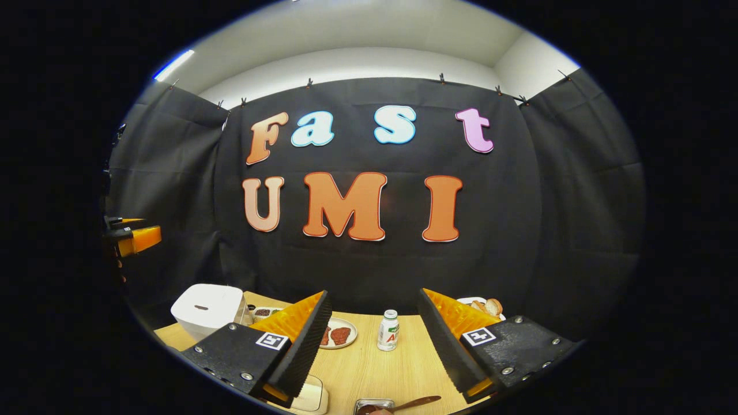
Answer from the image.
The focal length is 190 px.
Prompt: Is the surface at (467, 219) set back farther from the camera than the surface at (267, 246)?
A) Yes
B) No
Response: B) No

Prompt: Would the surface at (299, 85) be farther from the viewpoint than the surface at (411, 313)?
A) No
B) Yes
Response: B) Yes

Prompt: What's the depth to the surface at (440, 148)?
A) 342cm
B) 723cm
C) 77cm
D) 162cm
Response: C) 77cm

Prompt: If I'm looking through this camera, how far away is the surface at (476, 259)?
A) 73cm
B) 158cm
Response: A) 73cm

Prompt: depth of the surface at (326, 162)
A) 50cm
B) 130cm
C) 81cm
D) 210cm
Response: C) 81cm

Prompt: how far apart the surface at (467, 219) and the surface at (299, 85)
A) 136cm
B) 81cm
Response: A) 136cm

